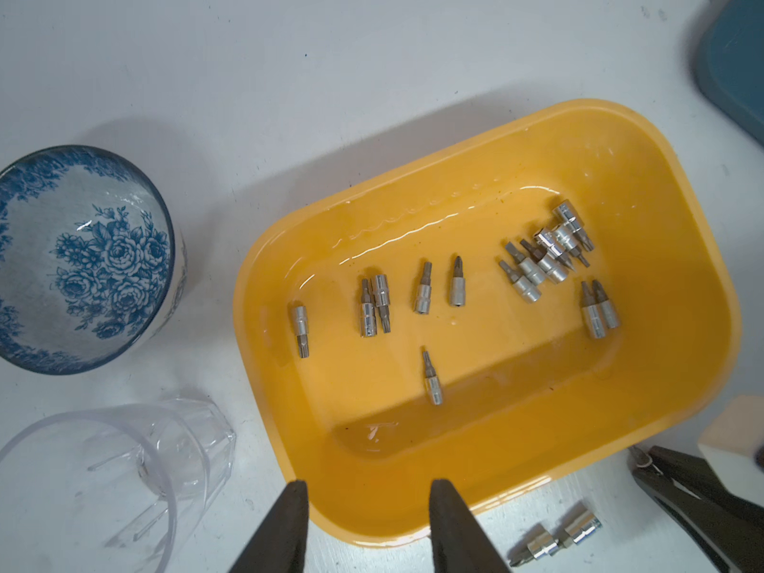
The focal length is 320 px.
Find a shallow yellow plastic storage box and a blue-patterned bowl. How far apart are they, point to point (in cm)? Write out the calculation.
Shallow yellow plastic storage box: pixel (552, 397), depth ≈ 21.1 cm
Blue-patterned bowl: pixel (72, 257), depth ≈ 20.9 cm
Difference in the image plane ≈ 32.6 cm
Depth difference = 21.1 − 20.9 = 0.2 cm
Total distance = √(difference in the image plane² + depth difference²) = √(32.6² + 0.2²) = 32.6 cm
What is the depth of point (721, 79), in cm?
23.6
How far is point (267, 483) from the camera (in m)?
0.219
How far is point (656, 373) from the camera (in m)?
0.189
